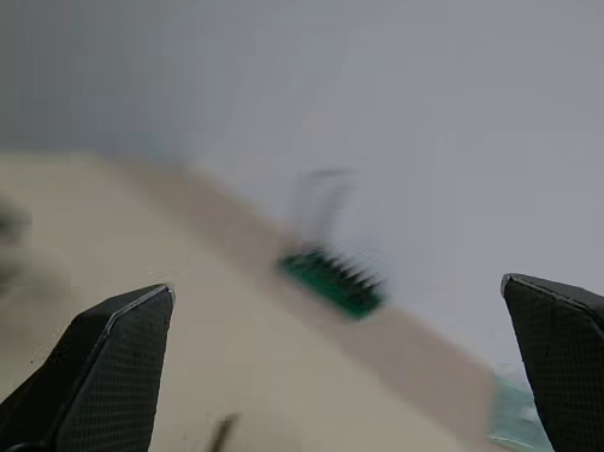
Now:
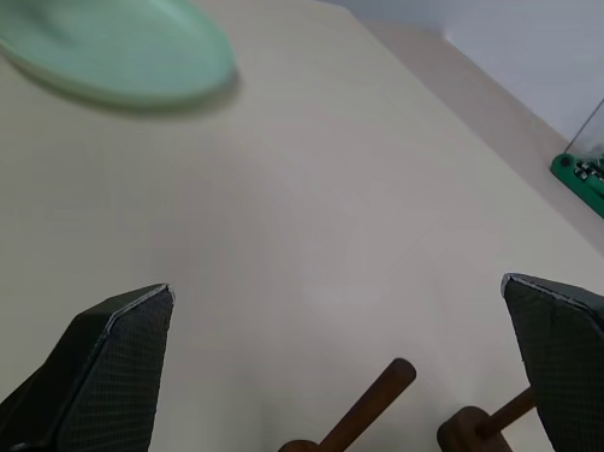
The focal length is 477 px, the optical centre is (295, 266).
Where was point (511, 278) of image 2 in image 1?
on the gripper
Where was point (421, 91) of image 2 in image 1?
[167, 225]
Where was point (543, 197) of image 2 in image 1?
[268, 296]
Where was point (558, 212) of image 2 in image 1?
[280, 305]
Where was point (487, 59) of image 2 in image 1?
[224, 184]
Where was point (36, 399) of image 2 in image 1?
on the gripper
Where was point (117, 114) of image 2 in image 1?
out of view
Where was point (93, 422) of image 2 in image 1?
on the gripper
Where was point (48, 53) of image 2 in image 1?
out of view
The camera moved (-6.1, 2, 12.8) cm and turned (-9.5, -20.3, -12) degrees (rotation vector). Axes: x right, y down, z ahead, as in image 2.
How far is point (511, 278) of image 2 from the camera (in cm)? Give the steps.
Match in image 1: it moves with the camera, so can't triangulate
Depth by eye ≈ 9.9 cm
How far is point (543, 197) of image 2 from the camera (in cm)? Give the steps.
Match in image 1: (268, 296)
Lens distortion: small
With the camera's turn undone = (268, 296) rotated by (9.5, 20.3, 12) degrees = (443, 228)
Shift in x = 443 - 543 = -100 px
Pixels from centre = 443 - 295 = 148 px
Depth = (focal length * move right - pixels from centre * move ahead) / shift = (477 * (-6.1) - 148 * 12.8) / (-100) = (-2909.7 - 1894.4) / (-100) = -4804.1 / (-100) = 48.0 cm
